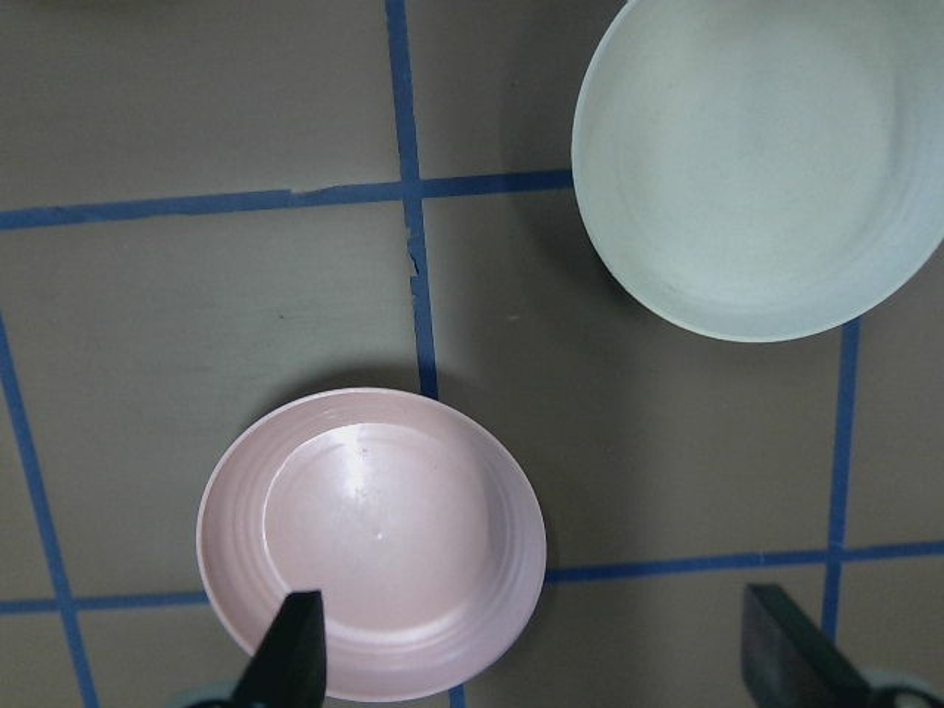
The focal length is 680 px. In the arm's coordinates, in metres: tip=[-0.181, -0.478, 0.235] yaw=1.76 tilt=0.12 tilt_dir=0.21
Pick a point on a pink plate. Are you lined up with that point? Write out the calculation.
Pink plate: pixel (372, 497)
Where the gripper would land: (498, 359)
Offset right in the picture ≈ -0.079 m
Offset up in the picture ≈ -0.086 m
Picture right, in the arm's axes = (cos(yaw), sin(yaw)) = (cos(1.76), sin(1.76)) = (-0.188, 0.982)
Picture up, in the arm's axes = (-sin(yaw), cos(yaw)) = (-0.982, -0.188)
Move = offset right * picture right + offset up * picture up = -0.079 * (-0.188, 0.982) + (-0.086) * (-0.982, -0.188) = (0.099, -0.061) m
Target = tip + move = (-0.181, -0.478) + (0.099, -0.061) = (-0.082, -0.539) m
Distance to move = sqrt(0.099^2 + (-0.061)^2) = 0.116 m
Lined up (within 0.02 m)? 0.116 >= 0.02, so no
